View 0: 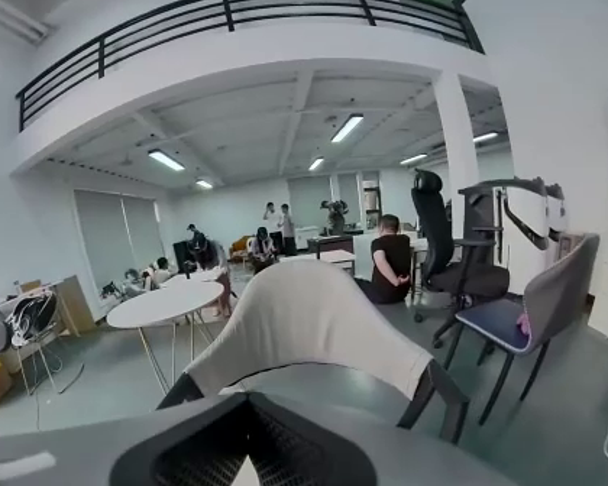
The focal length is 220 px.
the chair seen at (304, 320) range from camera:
0.5 metres
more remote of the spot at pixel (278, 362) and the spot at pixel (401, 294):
the spot at pixel (401, 294)
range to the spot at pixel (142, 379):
1.1 metres
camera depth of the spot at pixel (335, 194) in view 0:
5.7 metres
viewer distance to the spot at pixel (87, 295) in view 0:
2.5 metres
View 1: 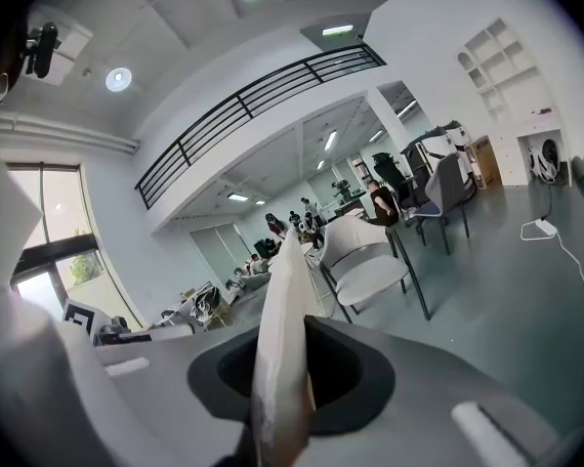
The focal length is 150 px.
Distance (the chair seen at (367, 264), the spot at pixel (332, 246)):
0.3 metres
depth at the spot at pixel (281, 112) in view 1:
2.2 metres
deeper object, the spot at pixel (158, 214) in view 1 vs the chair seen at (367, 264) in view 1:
the spot at pixel (158, 214) in view 1
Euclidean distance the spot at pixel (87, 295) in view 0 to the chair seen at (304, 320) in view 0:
4.2 metres
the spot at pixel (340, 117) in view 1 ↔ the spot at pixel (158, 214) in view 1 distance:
4.8 metres
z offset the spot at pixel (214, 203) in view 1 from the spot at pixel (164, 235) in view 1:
1.3 metres
